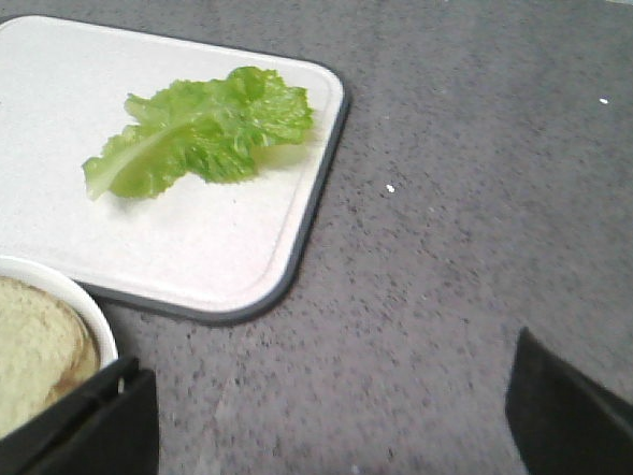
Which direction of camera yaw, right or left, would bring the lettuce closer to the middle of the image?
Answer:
left
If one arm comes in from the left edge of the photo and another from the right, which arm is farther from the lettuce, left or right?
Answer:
right
